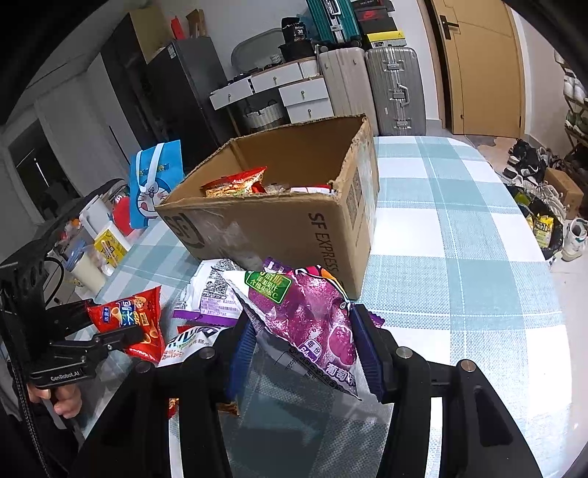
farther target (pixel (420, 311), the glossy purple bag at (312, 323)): Pixel (420, 311)
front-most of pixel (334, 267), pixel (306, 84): Pixel (334, 267)
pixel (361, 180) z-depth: 15 cm
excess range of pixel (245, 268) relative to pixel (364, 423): 9 cm
